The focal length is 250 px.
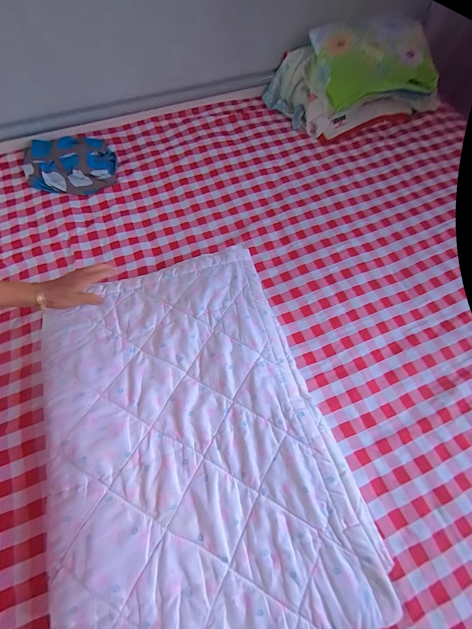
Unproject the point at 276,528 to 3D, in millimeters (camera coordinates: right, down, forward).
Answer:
(59, 314, 360)

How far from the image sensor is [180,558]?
34.2 centimetres

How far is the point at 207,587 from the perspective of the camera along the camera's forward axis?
33.1 centimetres

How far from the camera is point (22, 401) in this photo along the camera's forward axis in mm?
498

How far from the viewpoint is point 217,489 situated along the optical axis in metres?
0.382

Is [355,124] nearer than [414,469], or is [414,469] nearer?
[414,469]

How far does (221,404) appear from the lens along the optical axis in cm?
43.4

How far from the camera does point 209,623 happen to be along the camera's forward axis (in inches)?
12.43

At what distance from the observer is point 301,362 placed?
1.789 ft

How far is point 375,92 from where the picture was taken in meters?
0.766

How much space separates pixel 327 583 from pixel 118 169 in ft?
3.374

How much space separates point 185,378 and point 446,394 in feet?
1.770

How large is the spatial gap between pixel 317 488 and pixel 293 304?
14.23 inches

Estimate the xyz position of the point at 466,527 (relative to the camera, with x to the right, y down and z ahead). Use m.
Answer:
(0.402, 0.373, 0.429)

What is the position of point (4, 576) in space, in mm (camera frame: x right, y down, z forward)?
(-371, 419, 393)

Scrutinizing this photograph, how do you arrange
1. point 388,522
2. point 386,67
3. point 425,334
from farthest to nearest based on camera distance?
point 386,67, point 425,334, point 388,522

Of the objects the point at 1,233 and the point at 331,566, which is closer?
the point at 331,566

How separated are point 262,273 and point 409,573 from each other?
24.22 inches

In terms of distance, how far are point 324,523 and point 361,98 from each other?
1091 millimetres

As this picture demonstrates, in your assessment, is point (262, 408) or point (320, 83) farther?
point (320, 83)

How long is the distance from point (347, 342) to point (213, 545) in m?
0.444

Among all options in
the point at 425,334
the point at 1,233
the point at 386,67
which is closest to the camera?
the point at 425,334

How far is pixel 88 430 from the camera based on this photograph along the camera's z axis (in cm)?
39.8
